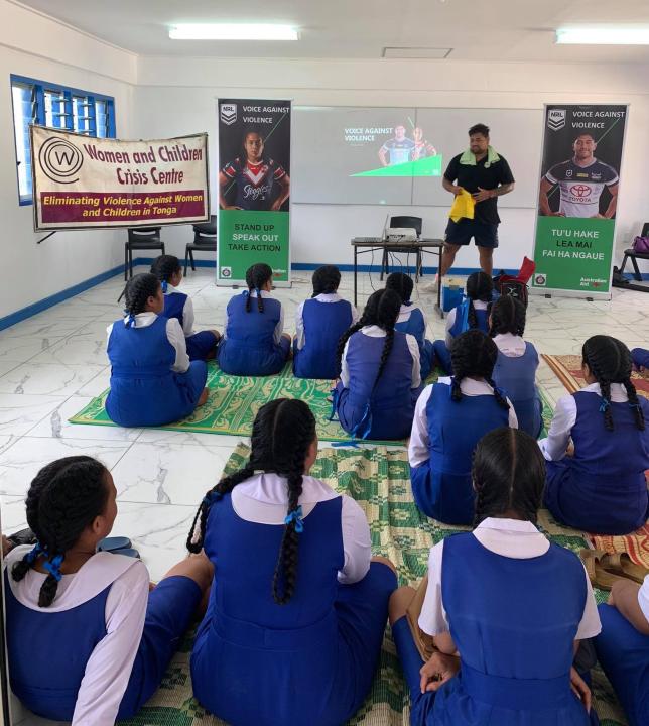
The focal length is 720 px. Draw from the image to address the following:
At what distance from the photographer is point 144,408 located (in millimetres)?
3938

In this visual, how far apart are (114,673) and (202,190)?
6580 mm

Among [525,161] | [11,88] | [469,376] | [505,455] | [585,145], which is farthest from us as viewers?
[525,161]

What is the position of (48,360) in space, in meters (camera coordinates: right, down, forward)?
(-2.04, -0.02, 5.32)

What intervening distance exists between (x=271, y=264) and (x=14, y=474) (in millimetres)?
4931

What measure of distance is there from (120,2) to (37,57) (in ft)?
3.87

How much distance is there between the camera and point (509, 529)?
1614 millimetres

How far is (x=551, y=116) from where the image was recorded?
7492 mm

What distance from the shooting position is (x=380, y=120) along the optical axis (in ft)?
29.7

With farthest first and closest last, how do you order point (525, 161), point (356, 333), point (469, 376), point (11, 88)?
point (525, 161)
point (11, 88)
point (356, 333)
point (469, 376)

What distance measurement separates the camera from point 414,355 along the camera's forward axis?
3.75 meters

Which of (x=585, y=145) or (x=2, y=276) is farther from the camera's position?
(x=585, y=145)

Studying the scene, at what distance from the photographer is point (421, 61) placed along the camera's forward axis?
8820 millimetres

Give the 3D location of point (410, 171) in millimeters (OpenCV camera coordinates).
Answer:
(1111, -2462, 9242)

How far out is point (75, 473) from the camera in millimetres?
1672

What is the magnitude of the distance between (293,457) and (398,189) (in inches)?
316

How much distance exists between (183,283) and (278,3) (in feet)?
11.5

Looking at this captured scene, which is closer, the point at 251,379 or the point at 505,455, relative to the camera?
the point at 505,455

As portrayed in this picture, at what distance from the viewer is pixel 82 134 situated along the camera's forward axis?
21.9ft

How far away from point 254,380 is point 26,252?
122 inches

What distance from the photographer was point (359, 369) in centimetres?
371

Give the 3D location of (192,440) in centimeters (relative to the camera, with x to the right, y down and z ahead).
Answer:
(-71, 42, 388)
